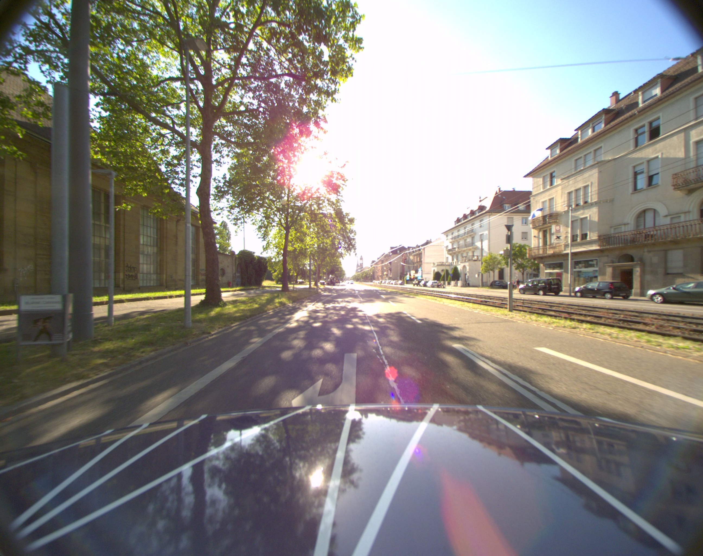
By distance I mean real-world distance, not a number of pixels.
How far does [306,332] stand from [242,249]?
1398 inches

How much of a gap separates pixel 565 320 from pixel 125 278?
81.8ft

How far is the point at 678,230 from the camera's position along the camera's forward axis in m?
18.4

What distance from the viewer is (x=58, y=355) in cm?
429

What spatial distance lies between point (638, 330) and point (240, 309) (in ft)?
49.2

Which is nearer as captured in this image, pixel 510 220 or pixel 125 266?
pixel 125 266

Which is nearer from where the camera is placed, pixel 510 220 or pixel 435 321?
pixel 435 321

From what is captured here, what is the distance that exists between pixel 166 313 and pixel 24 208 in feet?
29.3

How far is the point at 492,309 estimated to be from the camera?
11608 millimetres

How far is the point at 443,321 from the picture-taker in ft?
29.7

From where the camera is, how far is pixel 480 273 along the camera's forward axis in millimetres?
53483

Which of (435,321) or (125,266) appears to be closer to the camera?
(435,321)

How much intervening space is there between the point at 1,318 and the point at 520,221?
67.3m

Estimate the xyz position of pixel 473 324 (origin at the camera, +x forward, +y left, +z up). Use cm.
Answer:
(845, -412, -148)

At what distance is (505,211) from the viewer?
52.6m

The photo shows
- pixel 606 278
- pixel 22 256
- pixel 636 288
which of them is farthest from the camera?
pixel 606 278

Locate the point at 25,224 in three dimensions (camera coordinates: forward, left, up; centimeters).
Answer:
(1192, 1582, 270)

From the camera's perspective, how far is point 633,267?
2123 centimetres

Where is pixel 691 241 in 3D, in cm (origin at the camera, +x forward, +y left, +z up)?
(1784, -2447, 281)

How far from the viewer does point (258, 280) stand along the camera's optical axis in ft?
143

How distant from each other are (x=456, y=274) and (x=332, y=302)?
47709mm

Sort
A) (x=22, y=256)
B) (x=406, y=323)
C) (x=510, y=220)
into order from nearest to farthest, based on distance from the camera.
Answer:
1. (x=406, y=323)
2. (x=22, y=256)
3. (x=510, y=220)

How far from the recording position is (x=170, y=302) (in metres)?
15.3
